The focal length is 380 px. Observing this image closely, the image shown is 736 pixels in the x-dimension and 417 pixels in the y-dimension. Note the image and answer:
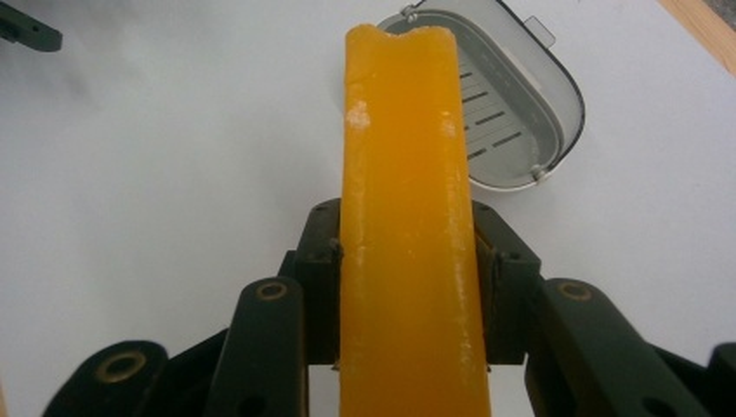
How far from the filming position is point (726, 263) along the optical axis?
0.23 m

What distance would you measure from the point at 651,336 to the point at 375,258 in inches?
8.49

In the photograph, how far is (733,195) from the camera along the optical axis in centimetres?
23.9

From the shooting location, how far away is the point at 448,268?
80 mm

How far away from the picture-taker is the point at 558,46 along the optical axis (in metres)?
0.27

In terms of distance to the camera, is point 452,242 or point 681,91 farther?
point 681,91

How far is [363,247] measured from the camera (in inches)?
3.25

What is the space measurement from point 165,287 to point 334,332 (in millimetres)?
177

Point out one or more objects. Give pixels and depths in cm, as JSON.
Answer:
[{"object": "dish", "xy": [512, 113], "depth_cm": 22.2}, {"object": "orange soap bar", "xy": [407, 218], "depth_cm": 8.4}]

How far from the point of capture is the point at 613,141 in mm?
249

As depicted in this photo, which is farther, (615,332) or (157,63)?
(157,63)

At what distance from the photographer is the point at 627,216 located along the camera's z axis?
234 millimetres

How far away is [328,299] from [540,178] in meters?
0.15

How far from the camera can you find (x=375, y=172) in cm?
8.8

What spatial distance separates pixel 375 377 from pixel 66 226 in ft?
0.79

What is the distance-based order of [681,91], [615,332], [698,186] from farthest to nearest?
1. [681,91]
2. [698,186]
3. [615,332]

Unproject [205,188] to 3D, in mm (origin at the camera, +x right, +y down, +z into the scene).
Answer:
(-101, -13, 236)

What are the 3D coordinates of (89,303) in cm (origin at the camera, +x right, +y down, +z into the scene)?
(-15.9, 5.4, 21.4)
